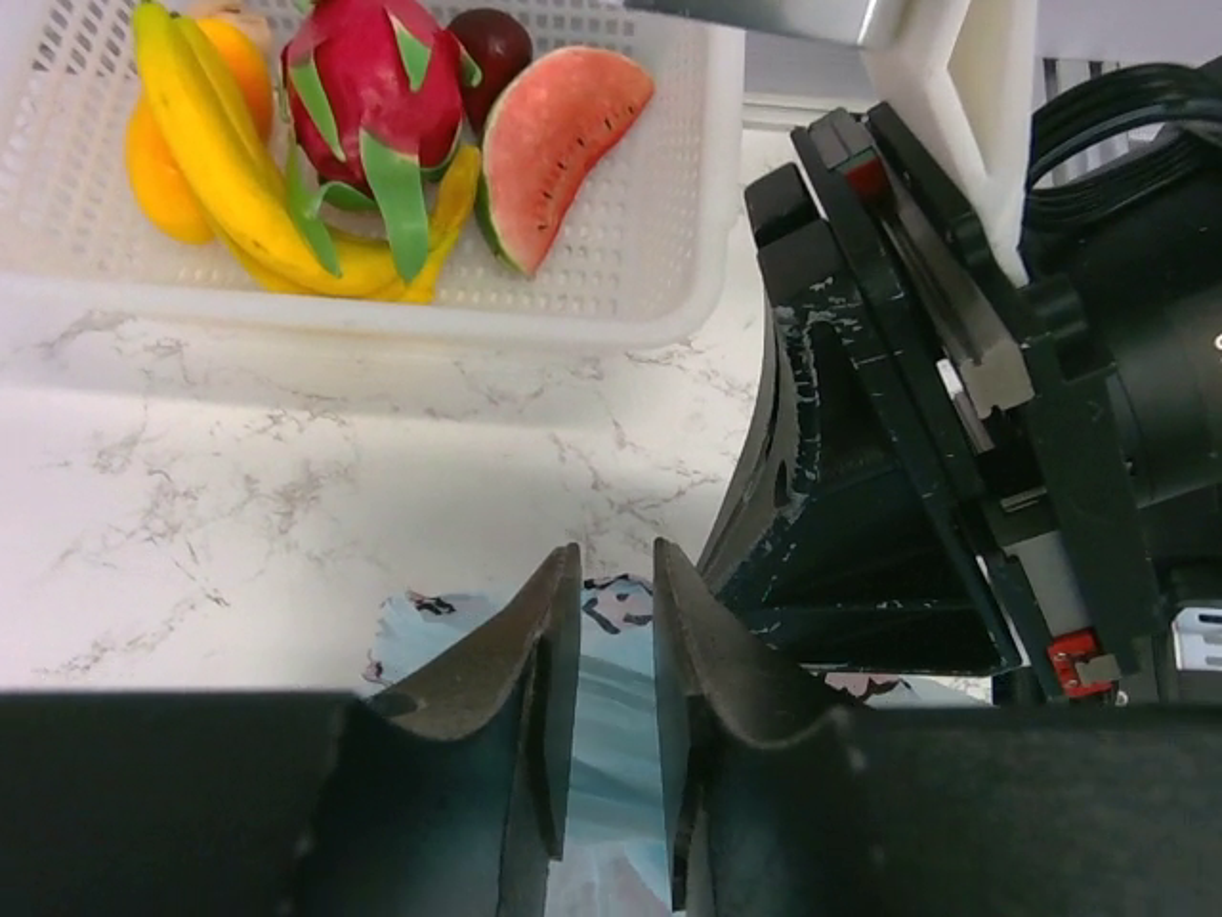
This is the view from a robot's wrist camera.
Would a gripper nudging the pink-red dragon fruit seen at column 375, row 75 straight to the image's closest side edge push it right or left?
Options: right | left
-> left
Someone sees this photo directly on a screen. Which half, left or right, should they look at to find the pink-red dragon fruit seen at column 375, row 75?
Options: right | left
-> left
